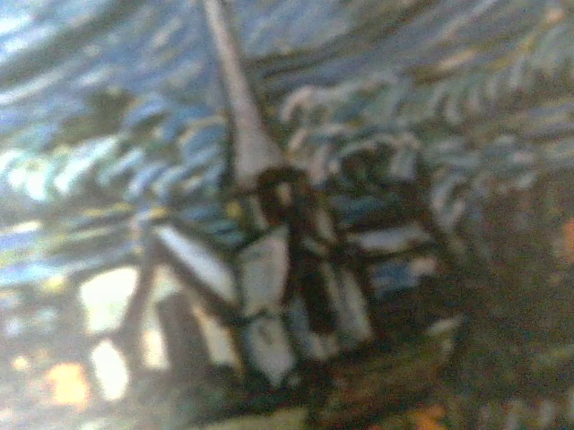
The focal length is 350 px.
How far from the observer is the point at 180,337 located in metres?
0.085

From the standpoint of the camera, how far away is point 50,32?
96mm

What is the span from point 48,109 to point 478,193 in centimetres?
12.2

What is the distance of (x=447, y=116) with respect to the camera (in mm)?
104

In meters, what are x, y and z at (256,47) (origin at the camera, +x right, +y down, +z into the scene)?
(-0.009, -0.047, 0.097)

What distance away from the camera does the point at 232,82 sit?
0.316 feet

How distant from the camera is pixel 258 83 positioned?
98mm

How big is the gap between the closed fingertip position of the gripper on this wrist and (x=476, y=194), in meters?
0.067

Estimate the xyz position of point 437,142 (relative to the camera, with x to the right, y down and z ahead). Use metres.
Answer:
(0.043, -0.021, 0.102)

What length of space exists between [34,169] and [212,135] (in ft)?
0.155

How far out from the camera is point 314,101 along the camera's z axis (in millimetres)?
101

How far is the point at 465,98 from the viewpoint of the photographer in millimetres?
105

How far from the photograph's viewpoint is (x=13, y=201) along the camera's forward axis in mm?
91

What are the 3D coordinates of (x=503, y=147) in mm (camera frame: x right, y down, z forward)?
(65, -21, 105)

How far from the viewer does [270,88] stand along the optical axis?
9.9 centimetres

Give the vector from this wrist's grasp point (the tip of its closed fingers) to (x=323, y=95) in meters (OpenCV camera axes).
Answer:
(0.008, -0.069, 0.008)

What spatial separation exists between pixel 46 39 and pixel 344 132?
0.087 metres

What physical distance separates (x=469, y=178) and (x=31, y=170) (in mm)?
122

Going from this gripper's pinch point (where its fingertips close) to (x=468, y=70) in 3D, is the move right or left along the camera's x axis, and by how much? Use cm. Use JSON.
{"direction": "right", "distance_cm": 5.3}

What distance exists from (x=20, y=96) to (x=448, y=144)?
121mm

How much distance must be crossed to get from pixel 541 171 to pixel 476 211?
0.025m
